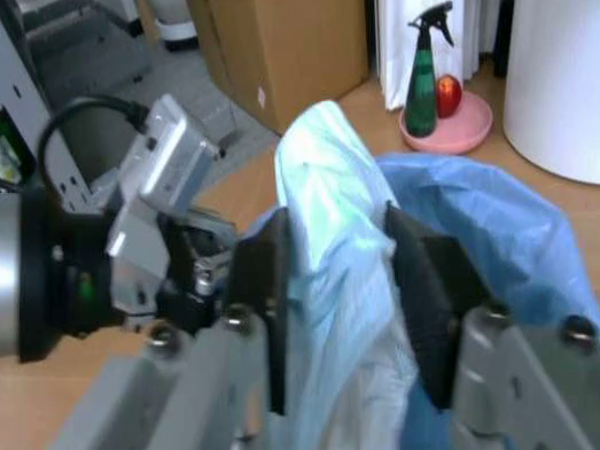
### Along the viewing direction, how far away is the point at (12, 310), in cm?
About 15.7 centimetres.

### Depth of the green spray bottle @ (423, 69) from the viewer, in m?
Looks like 0.830 metres.

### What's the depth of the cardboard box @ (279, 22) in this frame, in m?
About 0.906 metres from the camera.

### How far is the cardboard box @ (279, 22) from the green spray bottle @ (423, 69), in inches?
approx 14.0 inches

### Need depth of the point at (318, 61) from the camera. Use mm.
Approximately 1006 millimetres.

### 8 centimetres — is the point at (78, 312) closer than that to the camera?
no

